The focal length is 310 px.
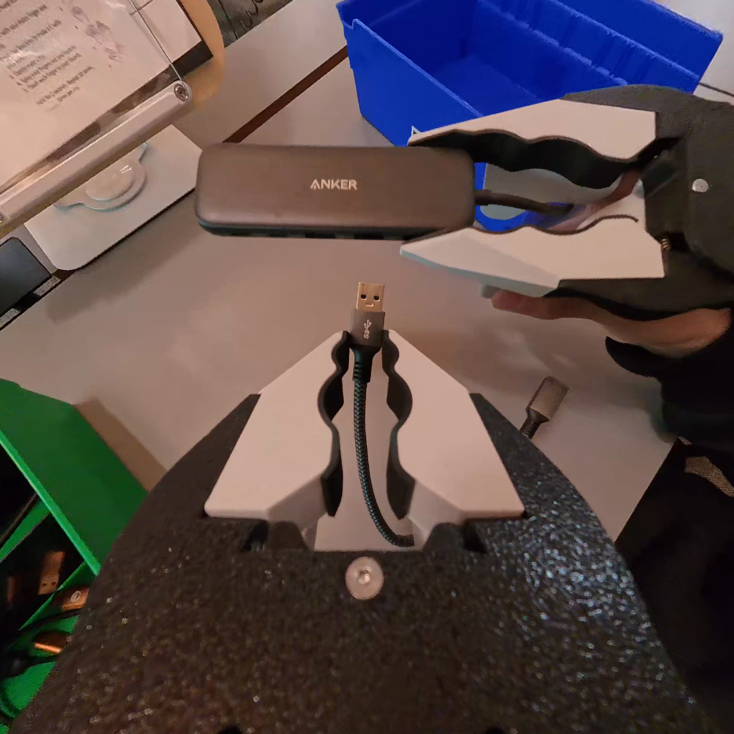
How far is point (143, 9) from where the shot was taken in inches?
10.35

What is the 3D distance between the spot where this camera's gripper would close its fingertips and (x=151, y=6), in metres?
0.366

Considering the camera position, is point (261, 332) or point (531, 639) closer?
point (531, 639)

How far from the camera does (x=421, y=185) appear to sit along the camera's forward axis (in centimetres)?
12.9

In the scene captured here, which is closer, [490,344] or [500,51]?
[490,344]

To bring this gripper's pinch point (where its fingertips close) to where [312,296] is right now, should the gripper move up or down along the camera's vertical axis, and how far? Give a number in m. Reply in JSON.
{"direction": "up", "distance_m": 0.061}

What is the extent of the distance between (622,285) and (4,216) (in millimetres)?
428

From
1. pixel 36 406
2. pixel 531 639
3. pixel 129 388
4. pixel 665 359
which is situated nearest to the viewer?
pixel 531 639

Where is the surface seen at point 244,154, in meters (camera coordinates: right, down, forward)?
(-0.052, -0.090, 0.131)

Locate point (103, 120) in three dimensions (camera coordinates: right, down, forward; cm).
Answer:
(-23.1, -21.6, 27.0)

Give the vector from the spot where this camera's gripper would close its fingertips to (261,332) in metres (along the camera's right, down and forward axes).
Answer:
(-0.109, -0.022, 0.165)

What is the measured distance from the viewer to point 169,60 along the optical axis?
0.281 meters

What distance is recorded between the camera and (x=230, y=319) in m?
0.326

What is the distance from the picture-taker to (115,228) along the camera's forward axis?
372 millimetres

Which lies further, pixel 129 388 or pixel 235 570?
pixel 129 388

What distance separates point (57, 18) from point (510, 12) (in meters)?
0.456

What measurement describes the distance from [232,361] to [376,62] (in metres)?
0.340

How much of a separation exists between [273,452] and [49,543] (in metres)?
0.306

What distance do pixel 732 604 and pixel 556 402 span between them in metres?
0.164

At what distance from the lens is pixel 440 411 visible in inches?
3.53

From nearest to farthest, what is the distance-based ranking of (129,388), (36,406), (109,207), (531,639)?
1. (531,639)
2. (36,406)
3. (129,388)
4. (109,207)

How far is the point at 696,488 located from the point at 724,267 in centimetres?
26.3

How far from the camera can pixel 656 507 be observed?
258 mm

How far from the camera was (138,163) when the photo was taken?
0.400 m

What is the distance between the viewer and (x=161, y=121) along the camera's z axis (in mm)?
292

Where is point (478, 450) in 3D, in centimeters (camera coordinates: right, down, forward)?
(2.8, 2.1, 7.8)

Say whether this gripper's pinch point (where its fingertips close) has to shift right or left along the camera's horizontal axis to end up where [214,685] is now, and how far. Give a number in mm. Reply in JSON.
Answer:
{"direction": "left", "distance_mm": 20}
